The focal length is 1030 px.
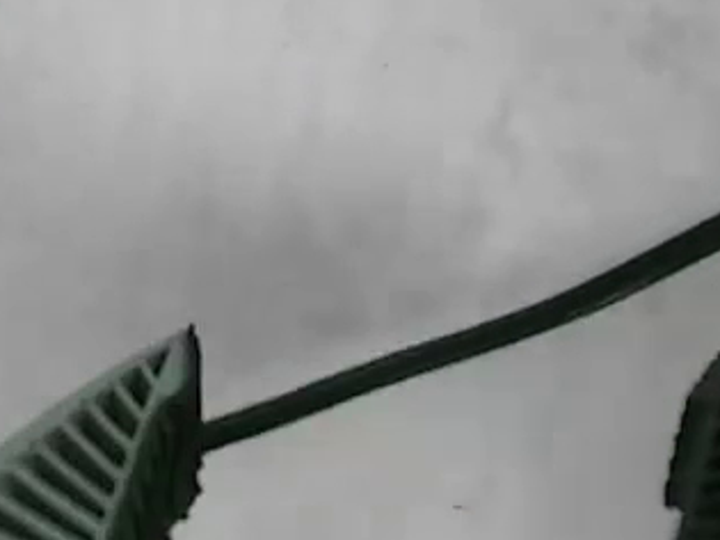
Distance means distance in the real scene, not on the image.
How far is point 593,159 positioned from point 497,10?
30mm

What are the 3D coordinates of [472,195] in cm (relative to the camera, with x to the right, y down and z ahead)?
(1.8, -1.2, 17.2)

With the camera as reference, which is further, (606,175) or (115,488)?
(606,175)

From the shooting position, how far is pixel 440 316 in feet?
0.562

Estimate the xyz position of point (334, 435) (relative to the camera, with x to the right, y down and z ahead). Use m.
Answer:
(-0.004, 0.027, 0.170)

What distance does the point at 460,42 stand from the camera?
0.174 metres

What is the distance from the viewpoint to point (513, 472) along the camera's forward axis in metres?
0.169

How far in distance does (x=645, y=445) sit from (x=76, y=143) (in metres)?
0.105

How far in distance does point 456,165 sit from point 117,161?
0.058m

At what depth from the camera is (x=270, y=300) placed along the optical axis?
0.172m

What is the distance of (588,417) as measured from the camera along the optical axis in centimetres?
16.9

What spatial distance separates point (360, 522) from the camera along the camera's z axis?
0.169 m

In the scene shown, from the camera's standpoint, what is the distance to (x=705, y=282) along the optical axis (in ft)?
0.559

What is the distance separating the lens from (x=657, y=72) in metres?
0.173

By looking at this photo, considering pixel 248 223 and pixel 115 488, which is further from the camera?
pixel 248 223

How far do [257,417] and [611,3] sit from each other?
9.0cm

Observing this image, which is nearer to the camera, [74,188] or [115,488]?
[115,488]

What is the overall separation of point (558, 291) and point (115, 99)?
81mm

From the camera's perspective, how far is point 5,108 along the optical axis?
0.578 ft

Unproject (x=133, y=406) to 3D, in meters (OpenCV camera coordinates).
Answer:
(-0.023, 0.014, 0.107)

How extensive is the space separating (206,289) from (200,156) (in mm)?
23
